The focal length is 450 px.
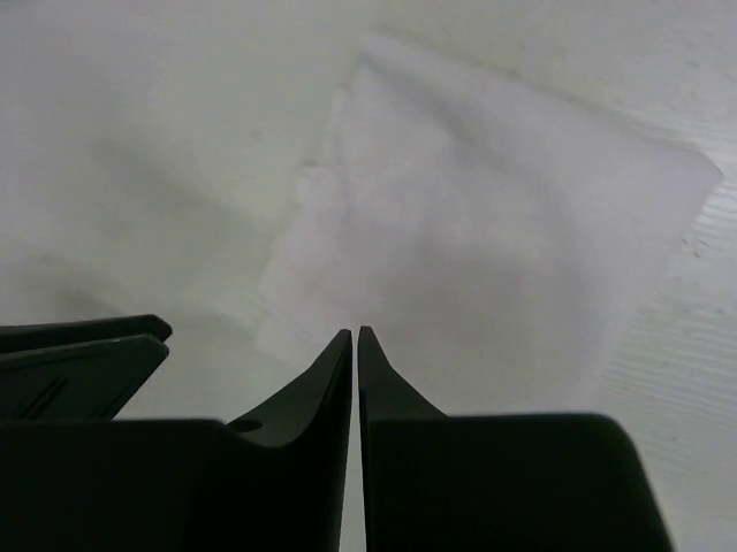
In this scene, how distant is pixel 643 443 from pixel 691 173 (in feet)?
0.380

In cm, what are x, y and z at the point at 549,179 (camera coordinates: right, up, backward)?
(8.0, 4.5, -20.2)

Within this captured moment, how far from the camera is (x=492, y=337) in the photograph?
0.218 m

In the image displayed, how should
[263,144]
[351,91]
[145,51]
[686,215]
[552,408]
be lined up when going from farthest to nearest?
[145,51]
[263,144]
[351,91]
[552,408]
[686,215]

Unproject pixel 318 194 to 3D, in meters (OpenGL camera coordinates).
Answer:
(-0.029, 0.047, -0.251)

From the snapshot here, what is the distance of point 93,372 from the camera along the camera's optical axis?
0.173 meters

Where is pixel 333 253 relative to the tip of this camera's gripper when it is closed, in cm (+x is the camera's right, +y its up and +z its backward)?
(-1.5, 3.4, -10.1)

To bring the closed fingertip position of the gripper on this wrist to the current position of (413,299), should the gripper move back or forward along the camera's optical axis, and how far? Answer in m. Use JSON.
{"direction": "forward", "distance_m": 0.083}

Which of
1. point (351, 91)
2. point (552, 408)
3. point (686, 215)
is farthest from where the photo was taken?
point (351, 91)

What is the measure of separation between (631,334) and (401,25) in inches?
7.17

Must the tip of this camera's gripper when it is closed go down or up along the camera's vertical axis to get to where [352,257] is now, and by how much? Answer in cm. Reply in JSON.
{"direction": "up", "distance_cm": 3.2}

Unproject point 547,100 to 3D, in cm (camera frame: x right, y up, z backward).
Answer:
(7.9, 8.0, -20.0)

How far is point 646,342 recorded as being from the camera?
0.629 feet

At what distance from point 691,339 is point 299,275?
0.191 meters

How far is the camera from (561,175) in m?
0.200

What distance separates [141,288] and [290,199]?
0.140 m

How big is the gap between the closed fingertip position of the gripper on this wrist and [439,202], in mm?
102

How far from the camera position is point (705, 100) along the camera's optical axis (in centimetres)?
17.7

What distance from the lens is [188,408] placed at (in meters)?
0.307

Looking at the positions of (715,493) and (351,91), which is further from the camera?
(351,91)

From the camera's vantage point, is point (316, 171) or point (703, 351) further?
point (316, 171)

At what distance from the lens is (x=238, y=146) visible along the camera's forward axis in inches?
10.71

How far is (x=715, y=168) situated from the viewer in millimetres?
177

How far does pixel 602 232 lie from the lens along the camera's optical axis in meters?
0.195

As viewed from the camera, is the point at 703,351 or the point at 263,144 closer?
the point at 703,351

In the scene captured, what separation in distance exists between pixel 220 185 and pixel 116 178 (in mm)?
97

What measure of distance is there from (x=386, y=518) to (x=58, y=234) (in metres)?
0.410
